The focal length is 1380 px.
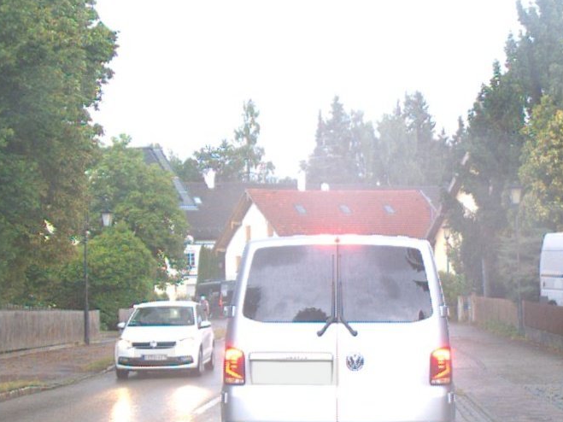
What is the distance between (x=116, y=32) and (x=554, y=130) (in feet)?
44.8

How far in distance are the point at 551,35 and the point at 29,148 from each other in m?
20.1

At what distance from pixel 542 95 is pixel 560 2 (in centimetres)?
335

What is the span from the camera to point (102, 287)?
6060 centimetres

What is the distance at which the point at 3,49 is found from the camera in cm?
2872

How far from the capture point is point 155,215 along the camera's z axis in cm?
6711

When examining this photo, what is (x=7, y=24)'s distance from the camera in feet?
96.2

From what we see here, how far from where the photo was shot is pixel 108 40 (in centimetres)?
4014

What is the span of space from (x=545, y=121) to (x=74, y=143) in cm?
1611

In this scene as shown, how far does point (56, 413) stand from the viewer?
1845 cm

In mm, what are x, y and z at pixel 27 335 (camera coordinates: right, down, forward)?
(-6736, 3161, 36727)

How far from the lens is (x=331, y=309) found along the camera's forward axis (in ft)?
34.2

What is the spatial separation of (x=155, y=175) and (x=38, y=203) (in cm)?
3577

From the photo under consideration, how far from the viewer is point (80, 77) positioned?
40634mm

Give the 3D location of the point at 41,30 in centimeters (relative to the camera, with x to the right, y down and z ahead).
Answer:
(-494, -354, 2886)

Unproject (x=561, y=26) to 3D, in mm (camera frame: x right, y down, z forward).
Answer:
(9446, -5940, 46695)

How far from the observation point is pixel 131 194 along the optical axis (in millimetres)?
67350
